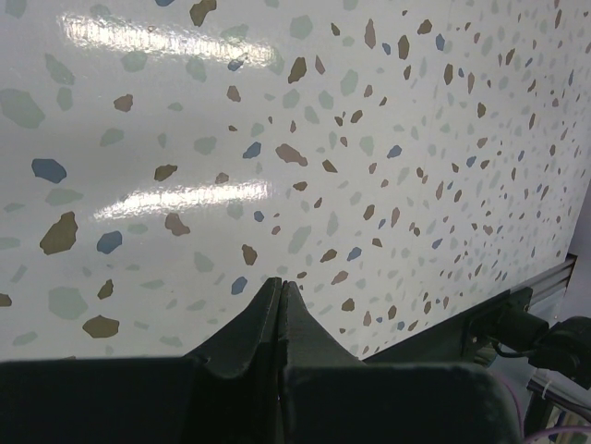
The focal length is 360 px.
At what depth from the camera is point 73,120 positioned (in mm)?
187

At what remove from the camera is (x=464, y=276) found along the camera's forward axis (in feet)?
1.603

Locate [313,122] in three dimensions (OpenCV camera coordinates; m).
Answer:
(0.009, -0.078, 0.274)

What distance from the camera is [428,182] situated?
380mm

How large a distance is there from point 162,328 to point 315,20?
0.241m

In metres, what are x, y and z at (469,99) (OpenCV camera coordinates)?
(0.177, -0.132, 0.377)

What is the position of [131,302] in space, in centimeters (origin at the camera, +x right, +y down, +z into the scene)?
(-11.1, 5.1, 23.5)

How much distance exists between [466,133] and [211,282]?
31.2cm

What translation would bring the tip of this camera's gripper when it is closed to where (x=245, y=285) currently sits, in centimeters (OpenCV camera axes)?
(-3.6, 2.3, 13.5)

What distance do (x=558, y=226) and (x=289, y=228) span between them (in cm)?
58.3

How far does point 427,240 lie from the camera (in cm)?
41.0

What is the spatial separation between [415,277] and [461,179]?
12.5 centimetres

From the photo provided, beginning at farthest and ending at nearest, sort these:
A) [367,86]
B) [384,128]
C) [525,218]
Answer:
1. [525,218]
2. [384,128]
3. [367,86]

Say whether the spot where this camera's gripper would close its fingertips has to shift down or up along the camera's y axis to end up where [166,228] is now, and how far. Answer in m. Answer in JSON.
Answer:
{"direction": "up", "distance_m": 0.022}

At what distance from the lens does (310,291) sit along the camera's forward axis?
327 mm

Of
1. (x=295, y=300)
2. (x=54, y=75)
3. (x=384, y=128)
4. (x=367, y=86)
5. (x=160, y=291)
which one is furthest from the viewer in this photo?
(x=384, y=128)

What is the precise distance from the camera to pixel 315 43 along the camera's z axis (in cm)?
25.4

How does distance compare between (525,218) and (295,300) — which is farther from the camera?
(525,218)

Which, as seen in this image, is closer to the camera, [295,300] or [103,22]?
[295,300]

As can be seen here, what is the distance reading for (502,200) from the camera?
1.600 ft

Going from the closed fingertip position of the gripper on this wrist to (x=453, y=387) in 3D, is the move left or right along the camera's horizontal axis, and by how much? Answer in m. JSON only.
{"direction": "right", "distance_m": 0.022}

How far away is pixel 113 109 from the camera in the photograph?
7.72 inches

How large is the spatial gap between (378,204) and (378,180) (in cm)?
2.4

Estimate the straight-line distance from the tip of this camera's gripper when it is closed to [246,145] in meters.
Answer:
0.131

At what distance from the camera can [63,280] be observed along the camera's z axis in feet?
0.680

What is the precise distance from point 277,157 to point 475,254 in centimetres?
35.0

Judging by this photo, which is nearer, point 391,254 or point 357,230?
point 357,230
